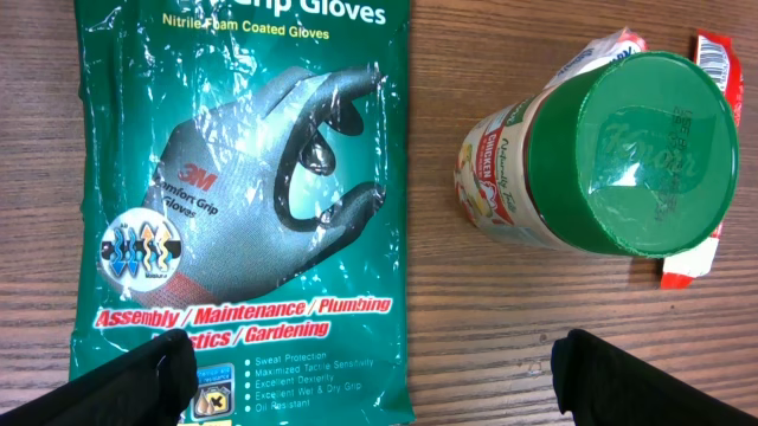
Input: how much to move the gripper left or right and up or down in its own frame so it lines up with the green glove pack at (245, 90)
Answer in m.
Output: Left: 0.054 m / up: 0.049 m.
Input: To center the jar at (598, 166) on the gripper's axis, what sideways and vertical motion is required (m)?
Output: Right: 0.068 m / up: 0.034 m.
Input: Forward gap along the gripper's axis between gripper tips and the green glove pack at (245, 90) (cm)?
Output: 9.1 cm.
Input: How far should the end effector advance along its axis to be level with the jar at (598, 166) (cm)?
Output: 4.1 cm.
